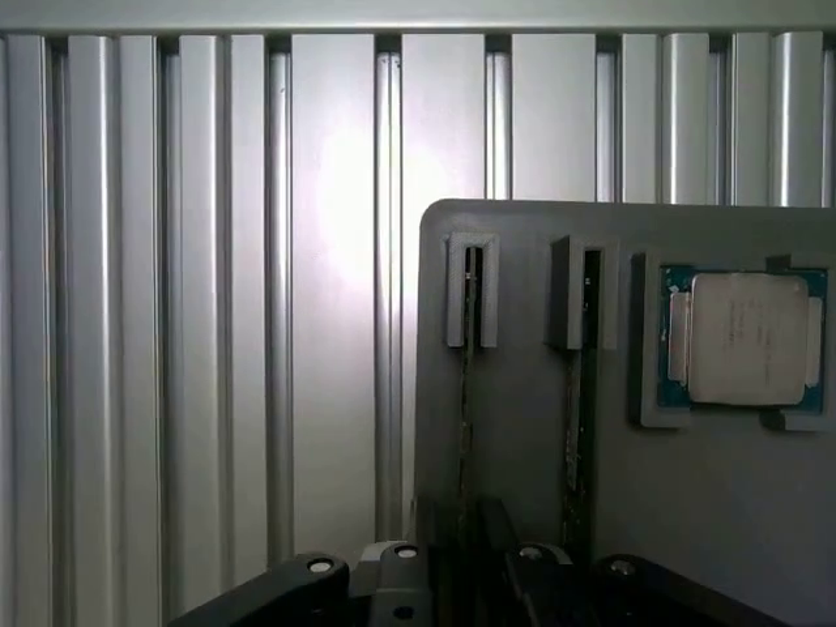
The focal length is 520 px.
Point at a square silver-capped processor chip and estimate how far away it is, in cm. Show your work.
Location: (747, 355)
Edge pixels: (746, 405), (750, 273)
Span in pixels = √((750 − 746)² + (405 − 273)²) = 132 px
Actual span ≈ 4.3 cm
Depth = focal length × actual span ÷ span in pixels = 520 × 4.3 ÷ 132 = 16.9 cm
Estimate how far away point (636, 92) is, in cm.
18.4
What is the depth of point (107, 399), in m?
0.185
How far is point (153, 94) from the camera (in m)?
0.185
